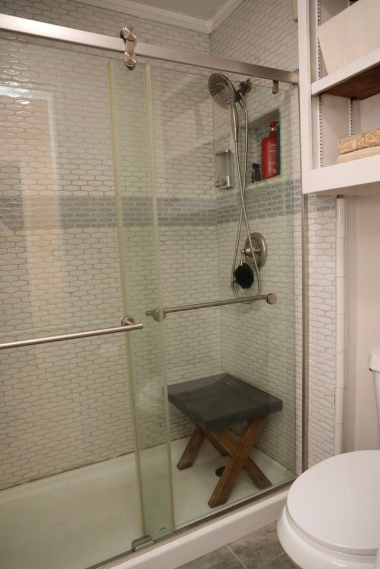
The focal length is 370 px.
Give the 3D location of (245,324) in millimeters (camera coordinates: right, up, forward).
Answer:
(260, -188, 1744)

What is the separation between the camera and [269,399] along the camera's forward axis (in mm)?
1757

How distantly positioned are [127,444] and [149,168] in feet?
3.63

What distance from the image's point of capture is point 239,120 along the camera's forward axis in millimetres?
1613

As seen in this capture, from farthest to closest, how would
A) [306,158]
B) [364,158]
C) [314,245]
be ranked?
[314,245] > [306,158] > [364,158]

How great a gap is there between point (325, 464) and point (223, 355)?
687 millimetres

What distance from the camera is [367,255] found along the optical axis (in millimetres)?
1484

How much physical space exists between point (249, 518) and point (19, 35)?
2000 mm

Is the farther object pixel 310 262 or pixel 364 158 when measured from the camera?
pixel 310 262

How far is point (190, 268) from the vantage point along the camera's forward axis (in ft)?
5.33

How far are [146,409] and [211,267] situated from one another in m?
0.66

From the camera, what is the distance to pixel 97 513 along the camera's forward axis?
1.51 m

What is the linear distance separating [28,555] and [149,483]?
1.63 ft

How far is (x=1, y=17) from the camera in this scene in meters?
1.12

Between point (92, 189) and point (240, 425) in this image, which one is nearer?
point (92, 189)

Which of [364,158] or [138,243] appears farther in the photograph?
[138,243]

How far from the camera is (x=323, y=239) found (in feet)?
5.17

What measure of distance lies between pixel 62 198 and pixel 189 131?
0.60 metres

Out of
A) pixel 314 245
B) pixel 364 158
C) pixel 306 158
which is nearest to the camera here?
pixel 364 158

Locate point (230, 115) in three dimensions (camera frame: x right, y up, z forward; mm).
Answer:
(172, 729, 1603)

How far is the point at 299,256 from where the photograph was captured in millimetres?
1694

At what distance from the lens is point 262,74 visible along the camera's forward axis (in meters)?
1.54

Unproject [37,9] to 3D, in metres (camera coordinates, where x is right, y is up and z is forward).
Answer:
(-0.73, 1.31, 1.77)
